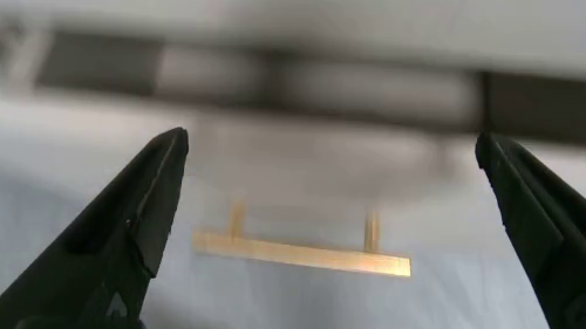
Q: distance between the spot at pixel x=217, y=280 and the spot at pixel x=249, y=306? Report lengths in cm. 6.3 cm
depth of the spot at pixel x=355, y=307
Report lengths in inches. 22.9 in
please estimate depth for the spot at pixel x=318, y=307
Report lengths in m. 0.586 m
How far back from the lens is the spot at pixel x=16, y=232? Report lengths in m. 0.648 m
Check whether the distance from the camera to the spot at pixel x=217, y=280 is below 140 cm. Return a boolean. True
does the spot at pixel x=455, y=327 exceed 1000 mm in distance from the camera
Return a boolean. False
